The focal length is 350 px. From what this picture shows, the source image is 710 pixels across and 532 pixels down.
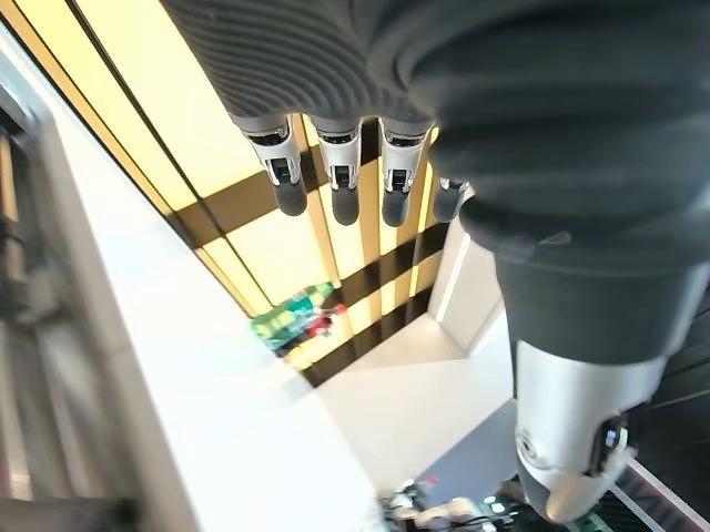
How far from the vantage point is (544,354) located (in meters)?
0.091

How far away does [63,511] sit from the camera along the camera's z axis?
0.119 m

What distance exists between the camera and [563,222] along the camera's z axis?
64mm

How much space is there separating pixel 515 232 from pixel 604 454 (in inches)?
3.35

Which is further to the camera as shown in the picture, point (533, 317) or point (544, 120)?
point (533, 317)

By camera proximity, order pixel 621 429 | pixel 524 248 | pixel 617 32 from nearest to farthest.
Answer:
pixel 617 32 < pixel 524 248 < pixel 621 429

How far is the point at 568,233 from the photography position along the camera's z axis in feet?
0.213

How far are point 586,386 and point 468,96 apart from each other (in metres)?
0.076

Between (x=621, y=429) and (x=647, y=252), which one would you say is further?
(x=621, y=429)

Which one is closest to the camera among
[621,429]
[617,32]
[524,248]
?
[617,32]

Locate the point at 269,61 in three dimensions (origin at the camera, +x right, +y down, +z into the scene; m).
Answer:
(-0.019, -0.047, 0.073)

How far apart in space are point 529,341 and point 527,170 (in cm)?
4.9

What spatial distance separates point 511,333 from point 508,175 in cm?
5.0

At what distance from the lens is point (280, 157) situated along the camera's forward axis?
5.20 inches

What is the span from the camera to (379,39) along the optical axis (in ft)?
0.196

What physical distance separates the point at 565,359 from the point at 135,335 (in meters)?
0.205

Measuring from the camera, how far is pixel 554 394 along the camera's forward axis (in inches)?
3.82

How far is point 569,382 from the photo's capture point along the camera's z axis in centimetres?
9.1

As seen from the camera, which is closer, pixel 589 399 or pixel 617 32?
pixel 617 32

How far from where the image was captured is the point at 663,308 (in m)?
0.069

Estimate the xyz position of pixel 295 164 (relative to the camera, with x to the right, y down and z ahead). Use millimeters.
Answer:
(-27, -50, 142)

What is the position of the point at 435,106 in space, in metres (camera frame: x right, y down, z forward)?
(0.013, -0.033, 0.064)
